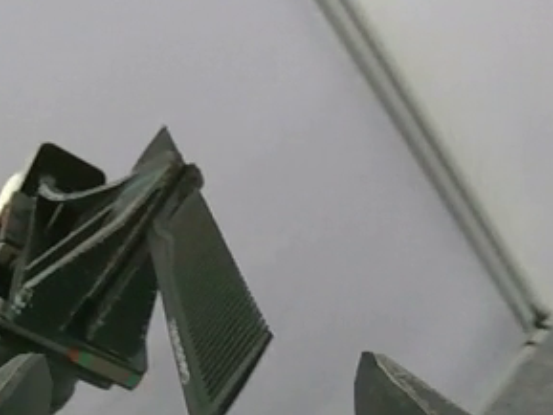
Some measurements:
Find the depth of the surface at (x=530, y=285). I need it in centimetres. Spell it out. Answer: ninety-eight centimetres
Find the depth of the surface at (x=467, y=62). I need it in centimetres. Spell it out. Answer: seventy-nine centimetres
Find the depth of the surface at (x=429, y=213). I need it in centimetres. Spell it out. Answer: ninety-three centimetres
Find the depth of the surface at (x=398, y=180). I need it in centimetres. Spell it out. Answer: ninety-one centimetres
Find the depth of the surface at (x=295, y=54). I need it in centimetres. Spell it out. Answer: eighty-three centimetres
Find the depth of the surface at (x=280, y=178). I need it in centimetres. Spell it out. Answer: eighty-three centimetres
